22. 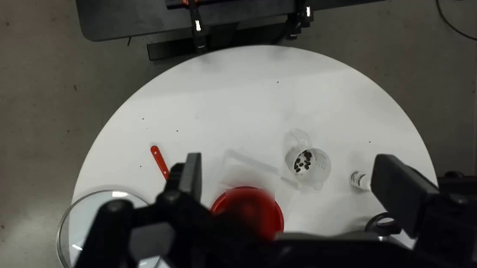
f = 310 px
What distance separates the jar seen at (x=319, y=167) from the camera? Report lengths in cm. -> Approx. 75.5 centimeters
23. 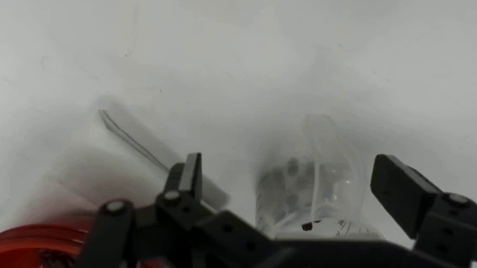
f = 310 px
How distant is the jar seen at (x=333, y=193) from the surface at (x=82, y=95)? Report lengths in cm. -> Approx. 21.2 centimeters
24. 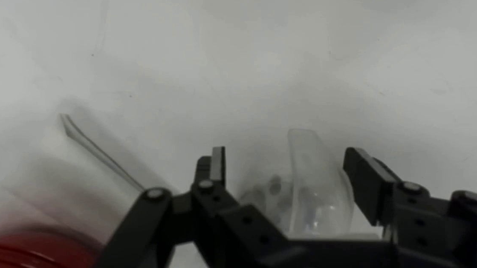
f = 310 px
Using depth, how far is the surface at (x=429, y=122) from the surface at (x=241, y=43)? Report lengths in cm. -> Approx. 13.8 centimeters
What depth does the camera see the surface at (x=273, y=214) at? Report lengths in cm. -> Approx. 24.0 centimeters
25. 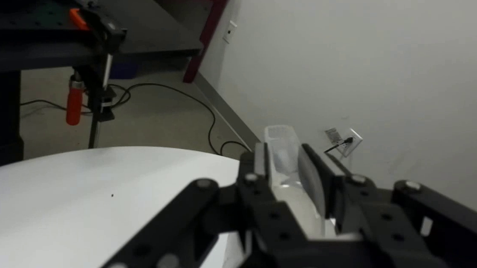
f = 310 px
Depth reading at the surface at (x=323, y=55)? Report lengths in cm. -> Approx. 129.3 centimeters
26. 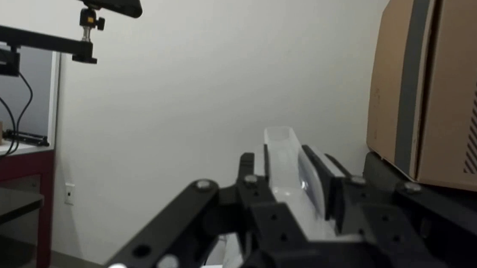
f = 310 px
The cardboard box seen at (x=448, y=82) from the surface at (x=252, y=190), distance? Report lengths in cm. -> Approx. 56.0 centimeters
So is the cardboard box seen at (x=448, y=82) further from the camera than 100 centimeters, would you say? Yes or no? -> No
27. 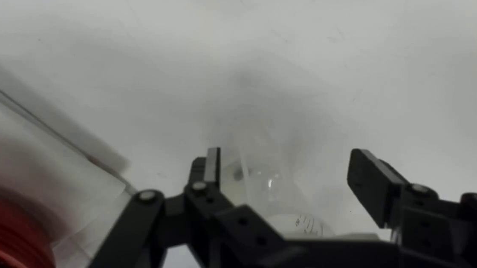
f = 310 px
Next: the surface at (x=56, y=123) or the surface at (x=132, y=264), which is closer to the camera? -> The surface at (x=132, y=264)
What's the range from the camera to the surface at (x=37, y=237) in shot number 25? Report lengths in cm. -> Approx. 32.1 centimeters
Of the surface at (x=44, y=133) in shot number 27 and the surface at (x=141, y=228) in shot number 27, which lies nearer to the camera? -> The surface at (x=141, y=228) in shot number 27
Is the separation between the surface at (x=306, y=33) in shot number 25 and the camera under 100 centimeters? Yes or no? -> No
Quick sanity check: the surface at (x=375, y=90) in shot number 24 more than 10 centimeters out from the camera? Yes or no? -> Yes
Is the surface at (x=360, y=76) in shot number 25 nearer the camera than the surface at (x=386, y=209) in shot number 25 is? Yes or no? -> No
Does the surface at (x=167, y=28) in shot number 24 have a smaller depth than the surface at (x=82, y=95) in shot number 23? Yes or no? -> Yes
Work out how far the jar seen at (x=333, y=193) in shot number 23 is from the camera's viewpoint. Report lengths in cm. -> Approx. 25.5 centimeters
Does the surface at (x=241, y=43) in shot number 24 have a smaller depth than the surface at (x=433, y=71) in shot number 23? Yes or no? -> Yes
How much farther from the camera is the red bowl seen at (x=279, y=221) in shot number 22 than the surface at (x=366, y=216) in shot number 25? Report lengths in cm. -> 62.1 centimeters
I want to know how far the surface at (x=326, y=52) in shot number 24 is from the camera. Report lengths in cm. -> Approx. 20.1 centimeters
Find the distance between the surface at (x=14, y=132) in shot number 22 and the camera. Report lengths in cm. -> Approx. 131.5 centimeters
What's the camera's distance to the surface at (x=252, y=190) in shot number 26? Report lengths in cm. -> Approx. 12.1 centimeters
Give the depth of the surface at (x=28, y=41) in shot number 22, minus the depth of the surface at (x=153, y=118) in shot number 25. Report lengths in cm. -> -30.6 centimeters
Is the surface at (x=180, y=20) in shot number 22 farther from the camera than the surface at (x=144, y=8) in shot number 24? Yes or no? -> Yes
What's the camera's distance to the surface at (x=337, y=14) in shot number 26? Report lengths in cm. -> Approx. 110.6 centimeters
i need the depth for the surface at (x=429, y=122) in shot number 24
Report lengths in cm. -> Approx. 21.6 centimeters
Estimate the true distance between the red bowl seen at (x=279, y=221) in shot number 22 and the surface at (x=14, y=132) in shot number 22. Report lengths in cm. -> Approx. 122.8 centimeters
